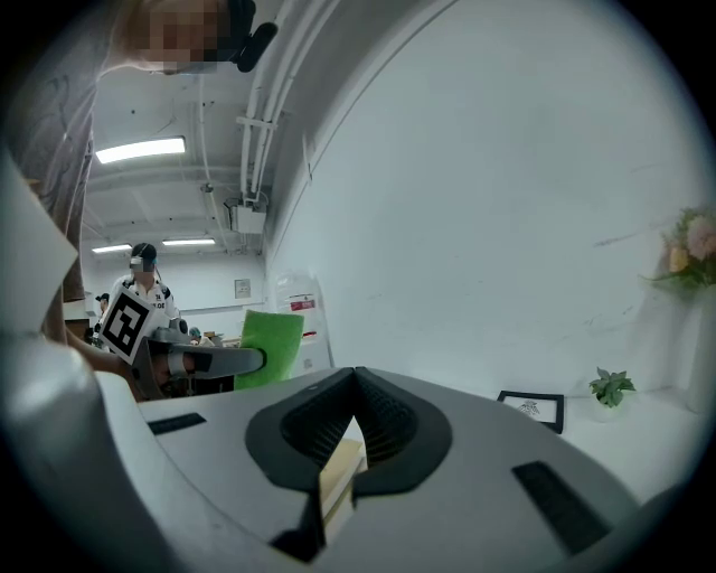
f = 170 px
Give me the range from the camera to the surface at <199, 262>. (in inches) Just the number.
151.0
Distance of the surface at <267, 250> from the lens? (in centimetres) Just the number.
374.8
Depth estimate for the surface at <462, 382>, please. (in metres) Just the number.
0.390
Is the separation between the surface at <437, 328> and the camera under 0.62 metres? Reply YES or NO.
YES.
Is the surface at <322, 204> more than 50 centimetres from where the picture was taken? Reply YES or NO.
YES.
